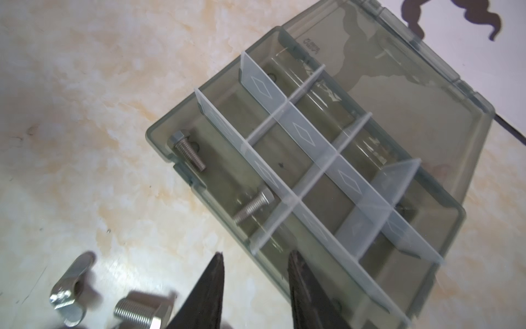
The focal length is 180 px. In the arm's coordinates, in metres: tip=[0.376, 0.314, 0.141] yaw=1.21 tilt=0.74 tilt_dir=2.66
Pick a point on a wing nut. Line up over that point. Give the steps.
Wing nut: at (71, 296)
Spot straight below the gripper: (244, 239)
Error right in the image: about -0.160 m
Error up in the image: about -0.050 m
Image right, in the arm's axes = (cos(yaw), sin(yaw)) = (cos(1.21), sin(1.21)) = (0.353, 0.936)
Image up, in the arm's axes = (-sin(yaw), cos(yaw)) = (-0.936, 0.353)
Move = error right * image right + error up * image up = -0.160 * (0.353, 0.936) + (-0.050) * (-0.936, 0.353) = (-0.010, -0.167) m
Target = tip + move = (0.376, 0.314) + (-0.010, -0.167) = (0.366, 0.147) m
Length of the move = sqrt((-0.010)^2 + (-0.167)^2) = 0.167 m
Lined up already (within 0.02 m)? 0.167 >= 0.02, so no
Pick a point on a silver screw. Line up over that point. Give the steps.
Silver screw: at (139, 312)
Spot straight below the gripper: (244, 239)
Error right in the image: about -0.098 m
Error up in the image: about -0.065 m
Image right, in the arm's axes = (cos(yaw), sin(yaw)) = (cos(1.21), sin(1.21)) = (0.353, 0.936)
Image up, in the arm's axes = (-sin(yaw), cos(yaw)) = (-0.936, 0.353)
Move = error right * image right + error up * image up = -0.098 * (0.353, 0.936) + (-0.065) * (-0.936, 0.353) = (0.026, -0.115) m
Target = tip + move = (0.376, 0.314) + (0.026, -0.115) = (0.402, 0.199) m
Length of the move = sqrt(0.026^2 + (-0.115)^2) = 0.118 m
Lined up already (within 0.02 m)? 0.118 >= 0.02, so no
